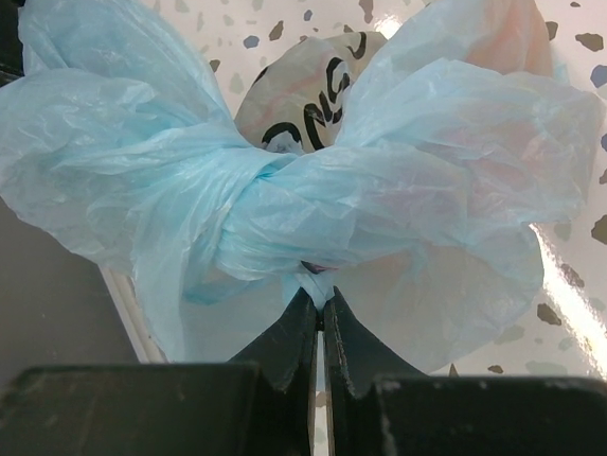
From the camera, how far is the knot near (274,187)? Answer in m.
around 0.105 m

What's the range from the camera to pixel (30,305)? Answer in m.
around 0.464 m

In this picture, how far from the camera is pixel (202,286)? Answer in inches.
around 4.8 in

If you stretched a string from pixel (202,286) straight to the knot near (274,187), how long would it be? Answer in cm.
around 3.8 cm

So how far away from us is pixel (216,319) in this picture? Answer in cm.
around 13.2 cm

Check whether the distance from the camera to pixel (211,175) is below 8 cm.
no

